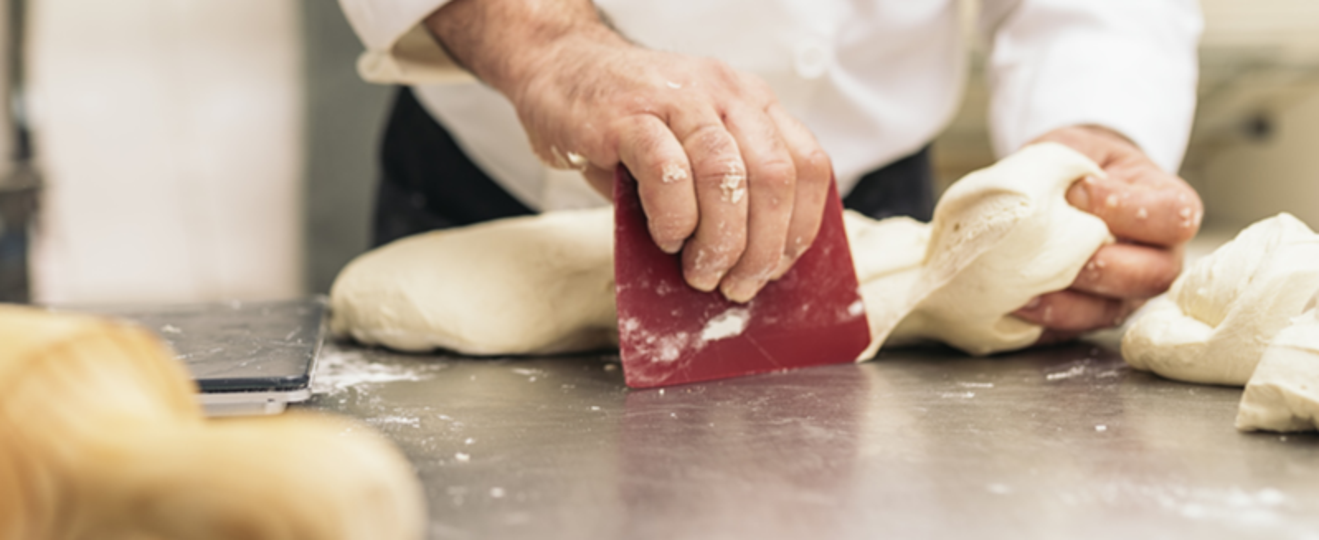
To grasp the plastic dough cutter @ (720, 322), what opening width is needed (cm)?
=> That'd be about 11 centimetres.
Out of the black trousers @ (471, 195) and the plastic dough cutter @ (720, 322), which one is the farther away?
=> The black trousers, I'd say.
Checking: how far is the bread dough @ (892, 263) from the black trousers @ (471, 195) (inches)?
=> I'd say 12 inches.
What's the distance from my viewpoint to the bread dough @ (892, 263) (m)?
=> 0.64 metres, roughly.
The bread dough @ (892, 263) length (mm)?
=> Approximately 391 millimetres.
